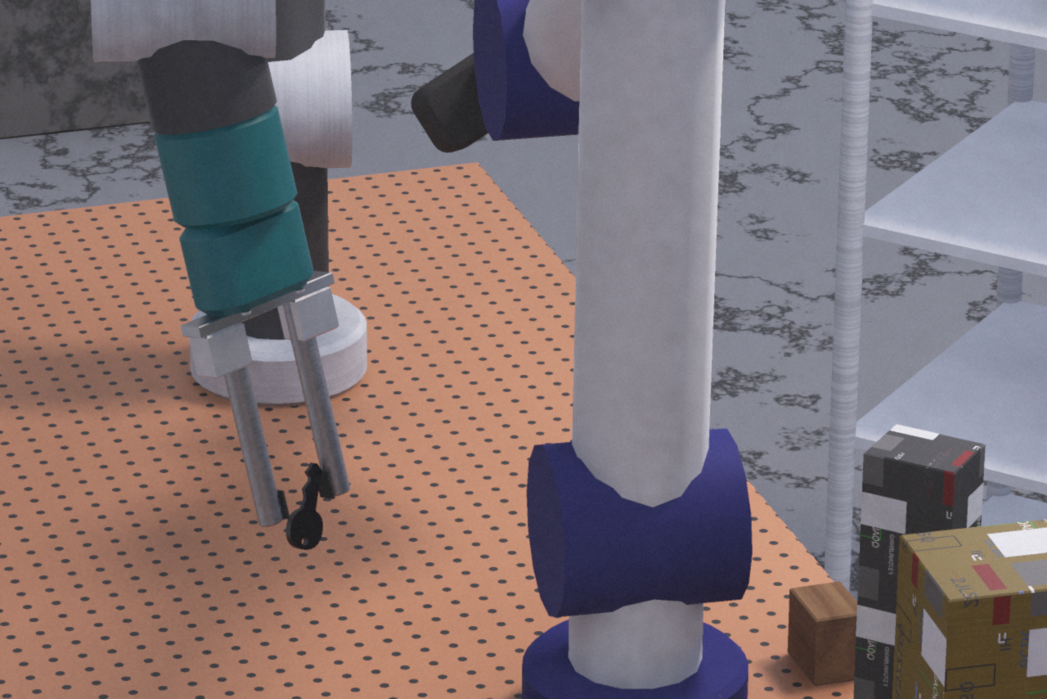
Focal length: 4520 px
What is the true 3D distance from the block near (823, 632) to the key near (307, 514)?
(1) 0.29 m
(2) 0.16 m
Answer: (1) 0.29 m
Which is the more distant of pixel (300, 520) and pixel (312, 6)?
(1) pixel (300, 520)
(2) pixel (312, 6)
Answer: (2) pixel (312, 6)
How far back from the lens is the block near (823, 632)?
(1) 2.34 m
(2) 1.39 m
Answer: (1) 2.34 m
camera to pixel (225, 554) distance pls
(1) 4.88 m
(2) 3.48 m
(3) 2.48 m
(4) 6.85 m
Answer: (3) 2.48 m
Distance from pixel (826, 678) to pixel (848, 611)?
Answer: 0.04 m
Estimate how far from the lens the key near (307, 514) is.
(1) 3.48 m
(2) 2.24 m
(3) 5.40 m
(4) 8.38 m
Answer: (2) 2.24 m
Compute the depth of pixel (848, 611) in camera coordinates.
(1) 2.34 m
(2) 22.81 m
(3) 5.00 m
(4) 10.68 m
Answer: (1) 2.34 m
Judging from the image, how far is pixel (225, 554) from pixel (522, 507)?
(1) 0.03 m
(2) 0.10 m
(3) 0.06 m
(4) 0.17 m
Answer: (4) 0.17 m
